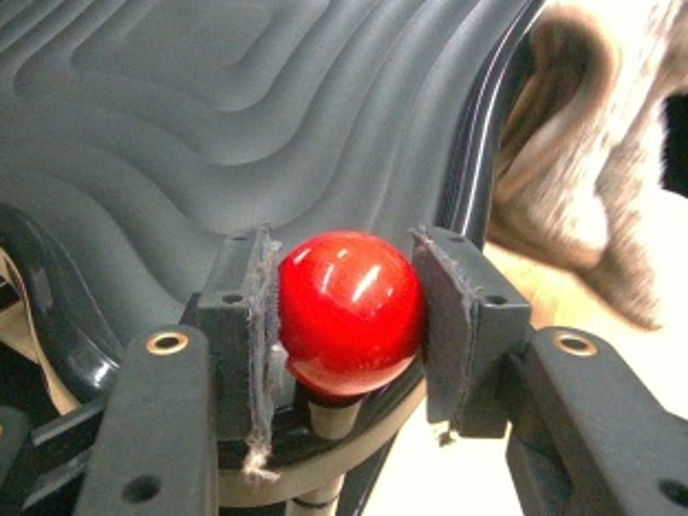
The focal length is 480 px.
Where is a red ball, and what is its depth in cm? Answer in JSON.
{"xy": [349, 312], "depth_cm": 8.9}
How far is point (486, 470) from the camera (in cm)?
21.9
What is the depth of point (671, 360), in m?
0.287
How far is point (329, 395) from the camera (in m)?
0.097
